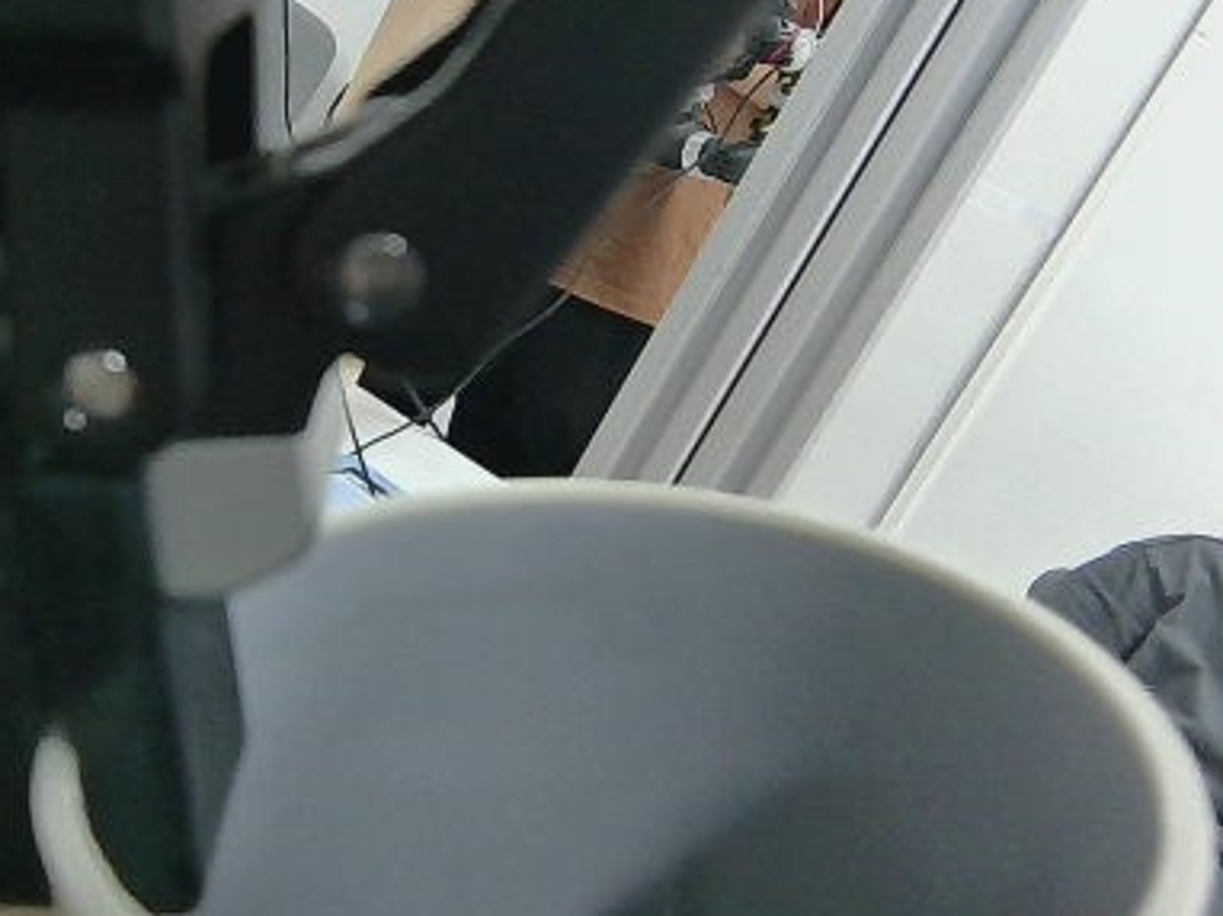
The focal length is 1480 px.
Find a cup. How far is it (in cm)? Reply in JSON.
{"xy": [609, 754], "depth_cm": 15.5}
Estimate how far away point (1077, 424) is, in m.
2.202
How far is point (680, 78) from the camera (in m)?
0.087
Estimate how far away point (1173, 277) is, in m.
2.142
